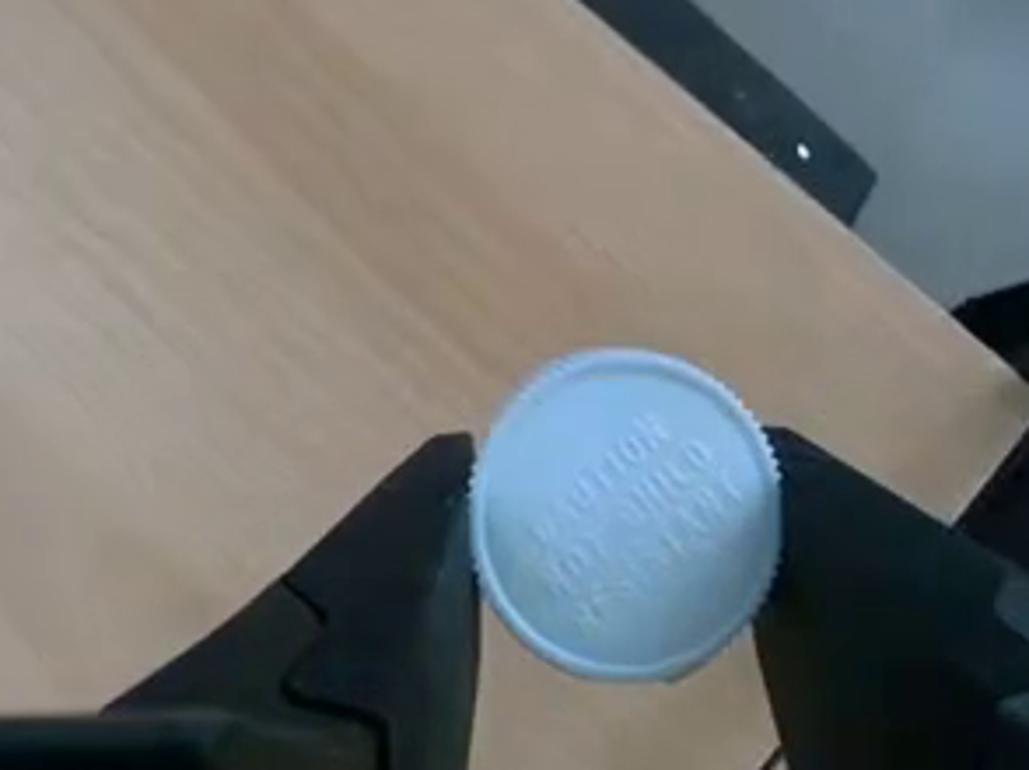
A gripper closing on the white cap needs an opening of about 24mm.
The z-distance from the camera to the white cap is 91mm.
